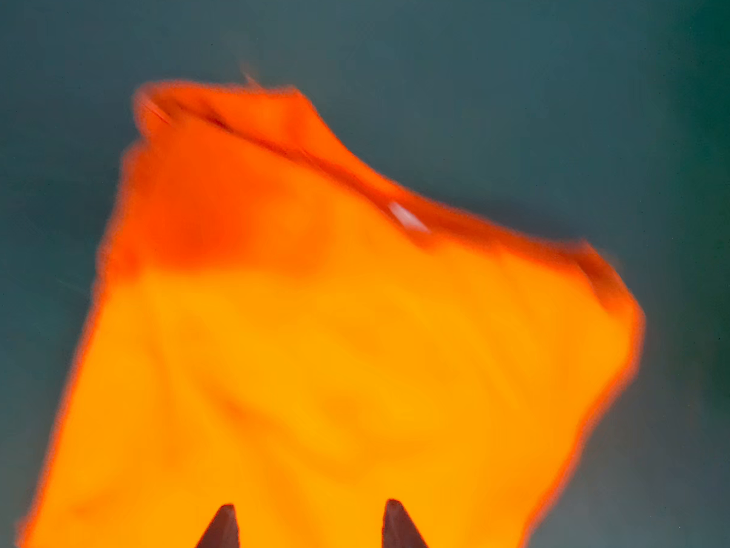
Please compare pixel column 495, row 294 and pixel column 583, row 185 and say which is nearer to the camera. pixel column 495, row 294
Quick one: depth of pixel column 640, row 471, in centimeters? about 25.6 cm
Give the depth of pixel column 93, row 3 relative to the camera. Answer in centimeters. about 17.7 cm
Which is closest to the camera between pixel column 123, row 198 and pixel column 563, row 162? pixel column 123, row 198
How far does pixel column 260, row 465 lie from the point of view of this shot, in centimeters? about 18.5 cm
